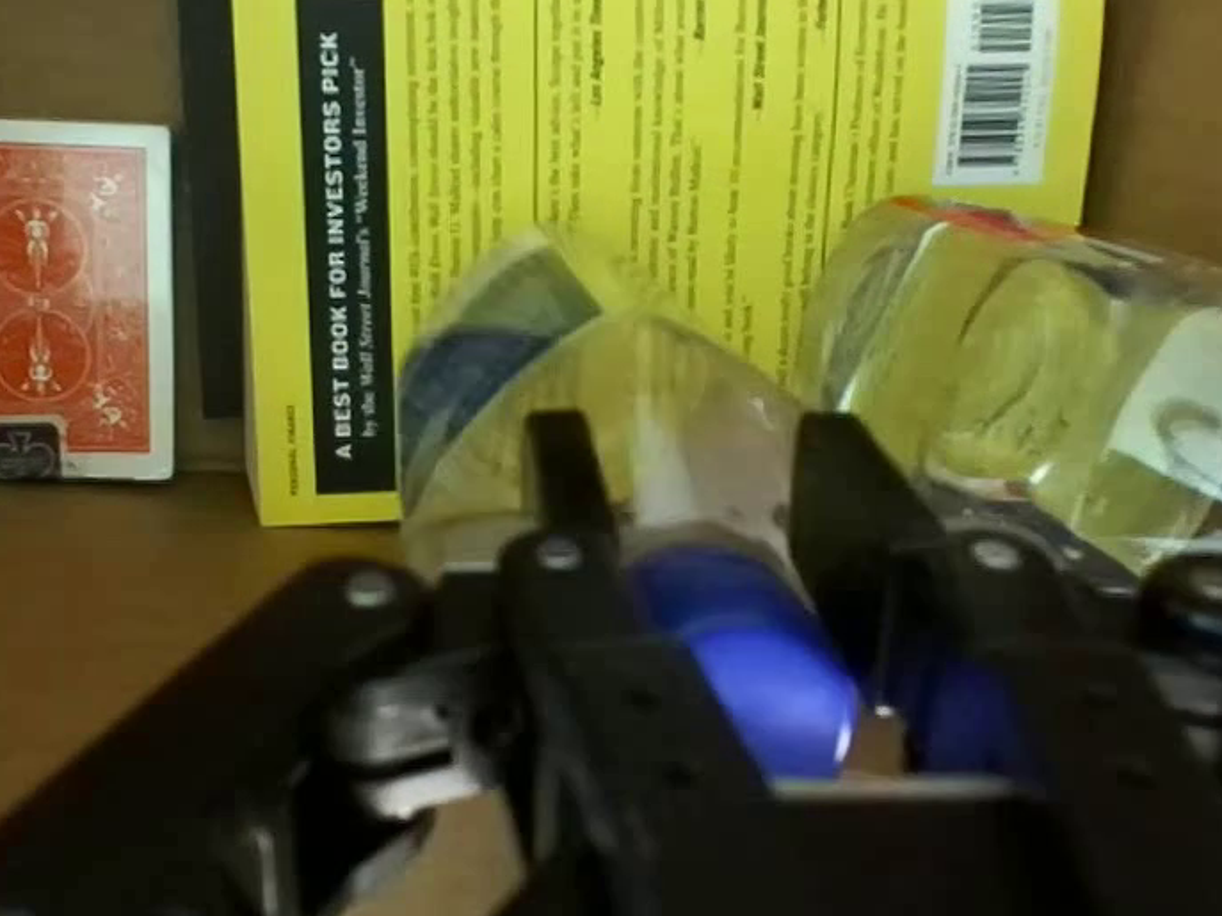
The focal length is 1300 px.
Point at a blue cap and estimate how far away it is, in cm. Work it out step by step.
Location: (719, 602)
Edges: (681, 546), (839, 761)
Span in the image = √((839 - 681)² + (761 - 546)²) = 267 px
True span ≈ 3.0 cm
Depth = focal length × true span / span in the image = 1300 × 3.0 / 267 = 14.6 cm
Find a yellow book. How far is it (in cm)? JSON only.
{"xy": [671, 98], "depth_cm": 30.9}
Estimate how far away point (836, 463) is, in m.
0.16
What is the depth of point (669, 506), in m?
0.17
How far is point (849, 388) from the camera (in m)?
0.29
